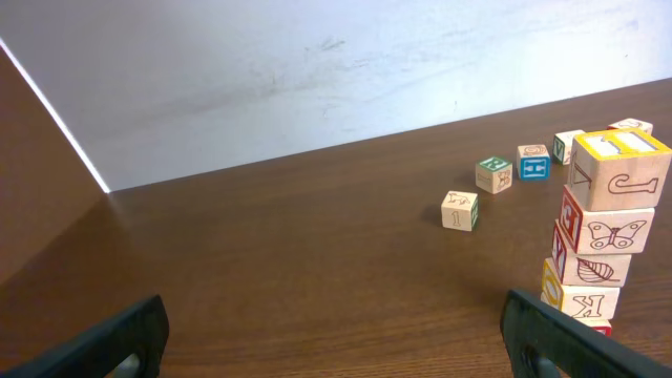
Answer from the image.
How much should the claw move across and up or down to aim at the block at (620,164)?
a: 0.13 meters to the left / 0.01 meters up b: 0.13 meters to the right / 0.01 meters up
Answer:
b: 0.13 meters to the right / 0.01 meters up
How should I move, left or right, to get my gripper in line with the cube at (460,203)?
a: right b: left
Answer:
a: right
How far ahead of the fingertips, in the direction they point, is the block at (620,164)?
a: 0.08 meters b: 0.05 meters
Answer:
a: 0.08 meters
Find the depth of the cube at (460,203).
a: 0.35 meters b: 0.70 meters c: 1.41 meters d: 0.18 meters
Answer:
a: 0.35 meters
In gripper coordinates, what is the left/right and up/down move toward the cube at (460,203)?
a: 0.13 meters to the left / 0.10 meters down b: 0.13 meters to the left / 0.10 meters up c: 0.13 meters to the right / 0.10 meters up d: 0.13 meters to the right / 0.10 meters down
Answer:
d: 0.13 meters to the right / 0.10 meters down
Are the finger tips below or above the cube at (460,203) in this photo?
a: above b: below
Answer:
b: below
